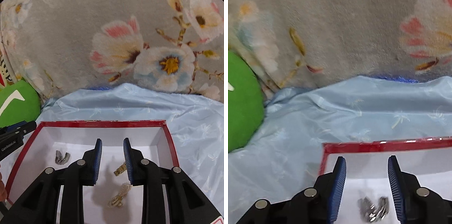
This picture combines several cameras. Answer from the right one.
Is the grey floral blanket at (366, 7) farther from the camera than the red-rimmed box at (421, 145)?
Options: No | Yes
Yes
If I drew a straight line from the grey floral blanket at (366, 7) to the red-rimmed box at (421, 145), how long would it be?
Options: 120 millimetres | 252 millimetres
252 millimetres
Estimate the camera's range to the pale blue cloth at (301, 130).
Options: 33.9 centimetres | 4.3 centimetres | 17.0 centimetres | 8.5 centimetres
33.9 centimetres
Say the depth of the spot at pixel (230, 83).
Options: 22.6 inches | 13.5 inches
13.5 inches
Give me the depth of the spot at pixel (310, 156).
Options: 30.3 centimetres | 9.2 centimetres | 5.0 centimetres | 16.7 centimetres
30.3 centimetres
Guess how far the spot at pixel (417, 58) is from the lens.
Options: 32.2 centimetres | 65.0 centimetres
32.2 centimetres
